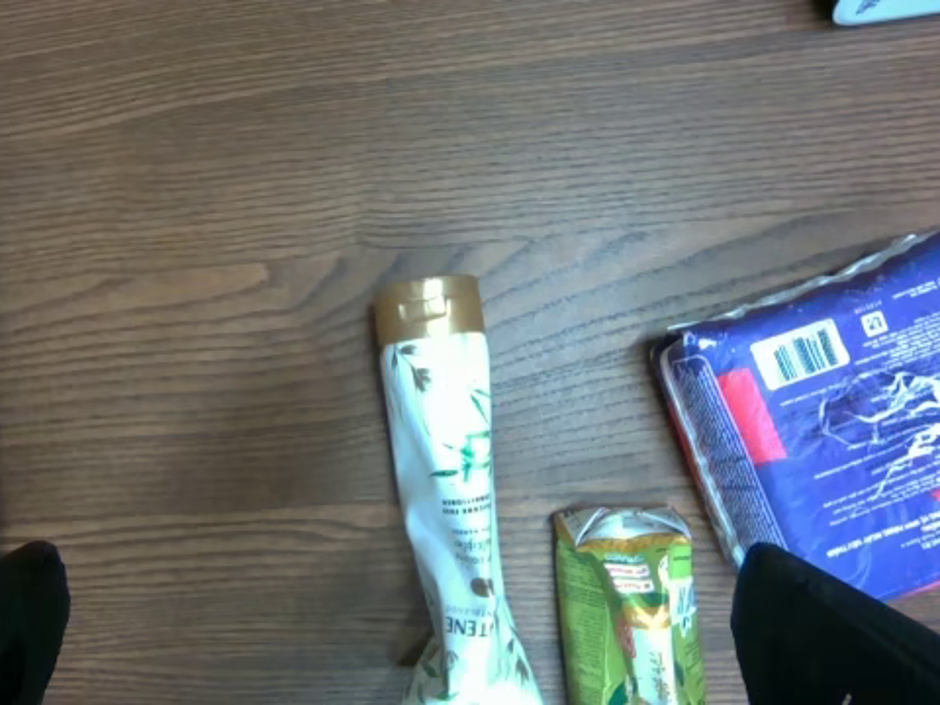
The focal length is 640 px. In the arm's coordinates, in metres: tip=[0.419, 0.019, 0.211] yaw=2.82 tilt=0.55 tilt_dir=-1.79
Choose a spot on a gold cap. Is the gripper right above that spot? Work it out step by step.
Gold cap: at (431, 306)
Spot straight below the gripper: (411, 470)
Offset right in the picture ≈ 0.009 m
Offset up in the picture ≈ 0.068 m
Picture right, in the arm's axes = (cos(yaw), sin(yaw)) = (cos(2.82), sin(2.82)) = (-0.949, 0.316)
Picture up, in the arm's axes = (-sin(yaw), cos(yaw)) = (-0.316, -0.949)
Move = offset right × picture right + offset up × picture up = 0.009 × (-0.949, 0.316) + 0.068 × (-0.316, -0.949) = (-0.030, -0.062) m
Goal = tip + move = (0.419, 0.019) + (-0.030, -0.062) = (0.389, -0.043) m
Length of the move = √((-0.030)² + (-0.062)²) = 0.069 m
Lined up (within 0.02 m)? 0.069 ≥ 0.02, so no
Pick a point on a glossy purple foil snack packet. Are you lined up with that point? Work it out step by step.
Glossy purple foil snack packet: at (837, 384)
Spot straight below the gripper: (411, 470)
Offset right in the picture ≈ 0.164 m
Offset up in the picture ≈ 0.036 m
Picture right, in the arm's axes = (cos(yaw), sin(yaw)) = (cos(2.82), sin(2.82)) = (-0.949, 0.316)
Picture up, in the arm's axes = (-sin(yaw), cos(yaw)) = (-0.316, -0.949)
Move = offset right × picture right + offset up × picture up = 0.164 × (-0.949, 0.316) + 0.036 × (-0.316, -0.949) = (-0.167, 0.018) m
Goal = tip + move = (0.419, 0.019) + (-0.167, 0.018) = (0.252, 0.037) m
Length of the move = √((-0.167)² + 0.018²) = 0.168 m
Lined up (within 0.02 m)? 0.168 ≥ 0.02, so no
